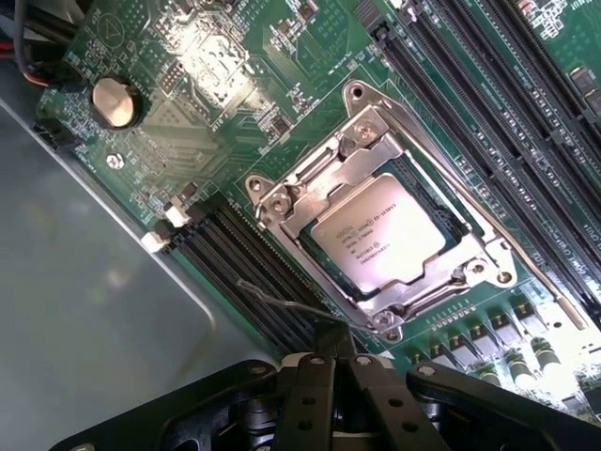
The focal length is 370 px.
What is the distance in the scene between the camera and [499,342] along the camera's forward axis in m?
0.16

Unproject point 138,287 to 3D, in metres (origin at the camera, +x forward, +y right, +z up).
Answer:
(0.166, -0.073, -0.026)

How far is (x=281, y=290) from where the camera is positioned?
17.7 cm

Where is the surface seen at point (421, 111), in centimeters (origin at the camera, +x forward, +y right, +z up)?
(13.1, 4.3, 4.2)

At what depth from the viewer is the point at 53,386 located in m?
0.12

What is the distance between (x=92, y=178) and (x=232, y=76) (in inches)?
3.51

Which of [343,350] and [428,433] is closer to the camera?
[428,433]

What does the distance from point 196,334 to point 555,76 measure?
0.569ft

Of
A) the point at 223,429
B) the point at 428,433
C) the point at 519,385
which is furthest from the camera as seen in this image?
the point at 519,385

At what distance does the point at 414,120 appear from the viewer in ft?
0.44

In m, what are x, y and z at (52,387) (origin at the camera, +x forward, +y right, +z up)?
(0.120, -0.081, -0.052)

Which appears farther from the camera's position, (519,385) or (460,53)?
(519,385)

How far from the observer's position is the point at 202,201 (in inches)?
6.70

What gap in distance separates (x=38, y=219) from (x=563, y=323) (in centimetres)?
22.0

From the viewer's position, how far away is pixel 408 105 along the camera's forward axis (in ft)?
0.43

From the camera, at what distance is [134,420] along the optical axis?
3.12 inches

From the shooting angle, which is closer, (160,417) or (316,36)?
(160,417)

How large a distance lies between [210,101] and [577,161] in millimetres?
136

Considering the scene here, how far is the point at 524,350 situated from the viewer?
0.16 m

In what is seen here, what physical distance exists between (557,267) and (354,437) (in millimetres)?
109

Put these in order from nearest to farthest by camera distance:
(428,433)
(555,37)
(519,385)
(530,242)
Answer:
(428,433)
(555,37)
(530,242)
(519,385)

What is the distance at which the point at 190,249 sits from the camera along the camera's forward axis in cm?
17.6

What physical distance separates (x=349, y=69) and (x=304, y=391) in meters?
0.11
